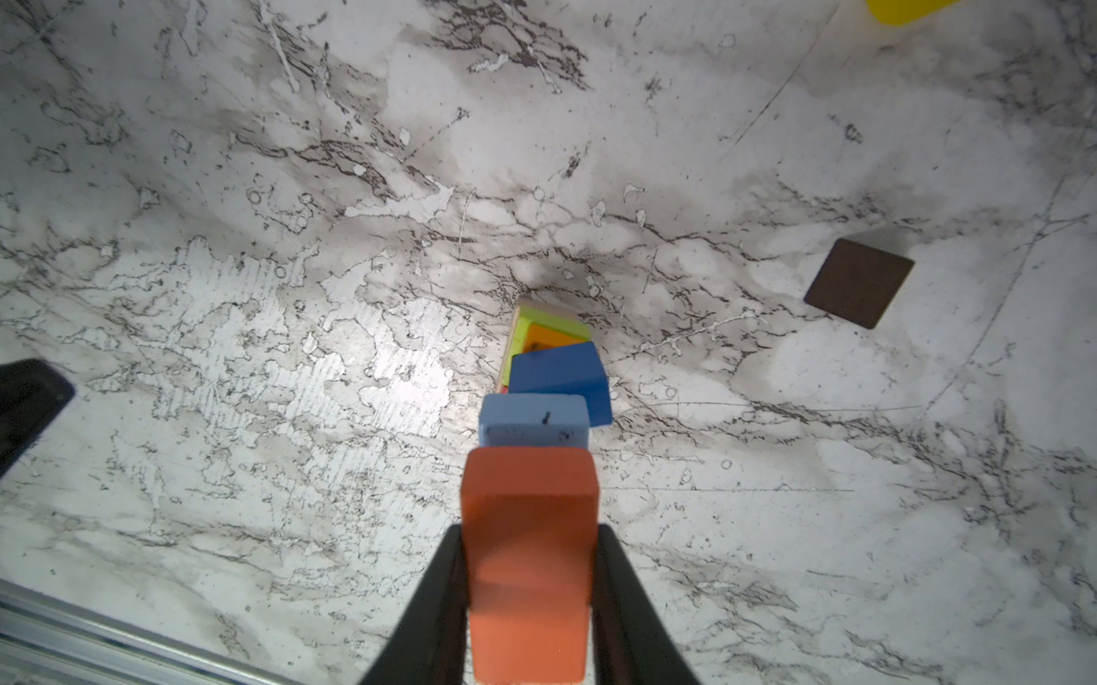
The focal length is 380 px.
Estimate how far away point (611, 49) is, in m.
0.149
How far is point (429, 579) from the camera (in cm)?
7.4
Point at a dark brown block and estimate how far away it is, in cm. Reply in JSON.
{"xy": [863, 274], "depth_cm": 16.4}
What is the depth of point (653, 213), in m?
0.167
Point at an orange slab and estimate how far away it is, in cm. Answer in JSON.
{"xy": [527, 488], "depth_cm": 7.9}
